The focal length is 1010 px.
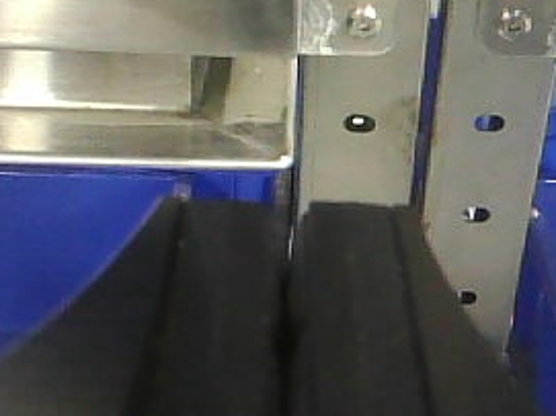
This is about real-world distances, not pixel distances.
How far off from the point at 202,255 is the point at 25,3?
0.15m

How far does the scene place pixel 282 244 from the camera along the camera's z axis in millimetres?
109

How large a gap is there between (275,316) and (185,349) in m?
0.01

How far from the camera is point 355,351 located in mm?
89

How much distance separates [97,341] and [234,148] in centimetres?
18.5

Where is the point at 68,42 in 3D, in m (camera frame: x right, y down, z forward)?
(-0.051, -0.040, 0.244)

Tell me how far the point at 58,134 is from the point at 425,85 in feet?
0.63

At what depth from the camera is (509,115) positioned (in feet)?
1.38

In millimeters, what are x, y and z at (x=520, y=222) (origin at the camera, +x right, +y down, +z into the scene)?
(106, 6, 451)

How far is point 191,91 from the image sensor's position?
0.912 feet

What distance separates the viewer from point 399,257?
10.5 cm

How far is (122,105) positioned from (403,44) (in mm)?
154

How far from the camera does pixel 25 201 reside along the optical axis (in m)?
0.90

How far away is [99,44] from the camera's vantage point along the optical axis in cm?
24.5

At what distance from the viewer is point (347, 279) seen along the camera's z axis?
10.0cm

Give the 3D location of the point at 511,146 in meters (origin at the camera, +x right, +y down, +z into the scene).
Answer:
(0.098, -0.026, 0.429)

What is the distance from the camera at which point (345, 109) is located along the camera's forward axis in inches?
16.26

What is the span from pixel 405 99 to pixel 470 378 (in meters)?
0.33
